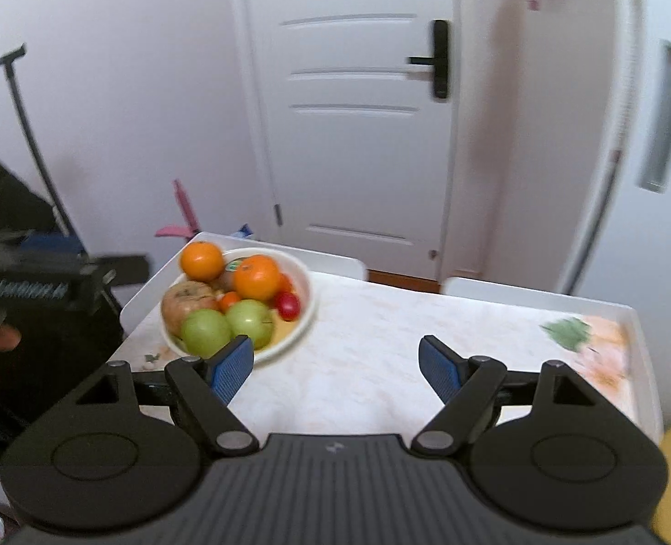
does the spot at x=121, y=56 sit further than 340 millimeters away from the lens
Yes
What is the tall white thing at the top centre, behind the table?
door
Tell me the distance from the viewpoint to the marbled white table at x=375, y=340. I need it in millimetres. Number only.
374
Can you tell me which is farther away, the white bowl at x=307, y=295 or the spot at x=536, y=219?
spot at x=536, y=219
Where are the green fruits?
in the white bowl
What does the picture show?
A black two-fingered gripper faces a white table with a bowl of fruit on it, with a closed white door behind.
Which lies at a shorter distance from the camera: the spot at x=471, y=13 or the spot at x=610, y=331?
spot at x=610, y=331
